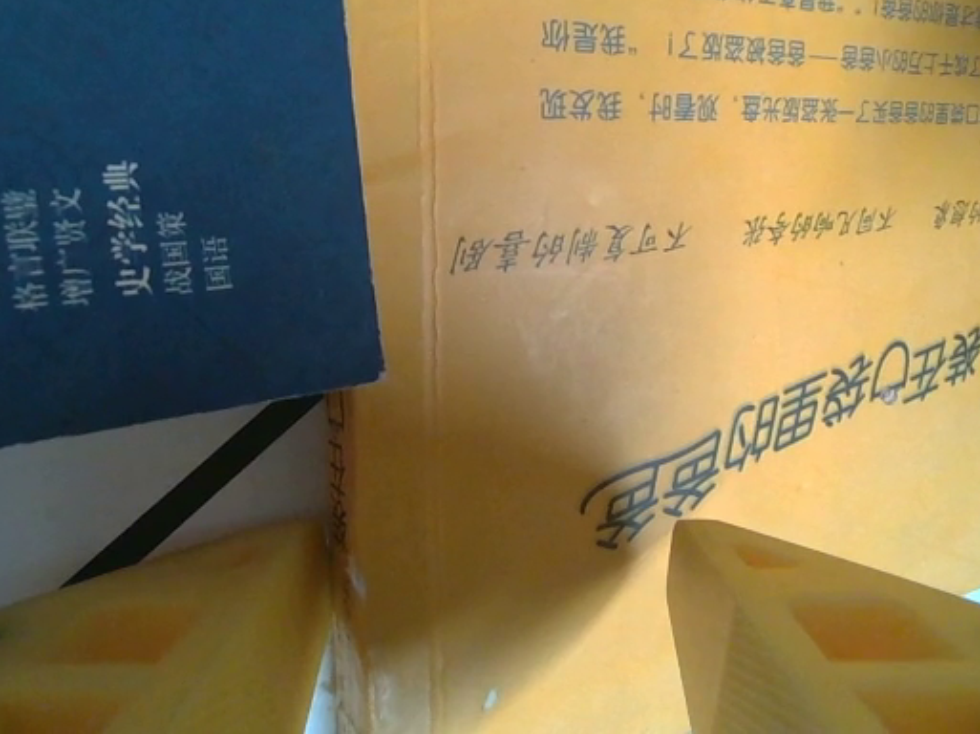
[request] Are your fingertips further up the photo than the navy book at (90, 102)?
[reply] No.
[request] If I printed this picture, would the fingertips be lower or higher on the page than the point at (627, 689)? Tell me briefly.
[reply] In the picture, the fingertips appear higher than the point at (627, 689).
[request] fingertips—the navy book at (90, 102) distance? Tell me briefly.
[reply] The separation between the fingertips and the navy book at (90, 102) measures 6.8 cm.
